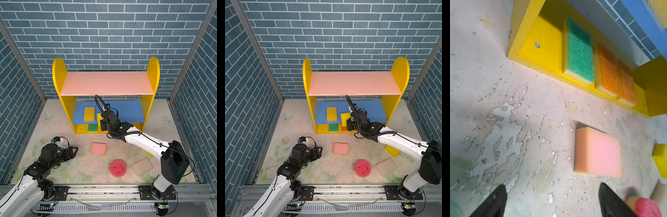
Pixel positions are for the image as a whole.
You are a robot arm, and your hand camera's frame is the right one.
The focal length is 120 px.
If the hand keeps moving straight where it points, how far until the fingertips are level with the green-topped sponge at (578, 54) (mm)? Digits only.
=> 198
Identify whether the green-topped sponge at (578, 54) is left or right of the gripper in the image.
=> right
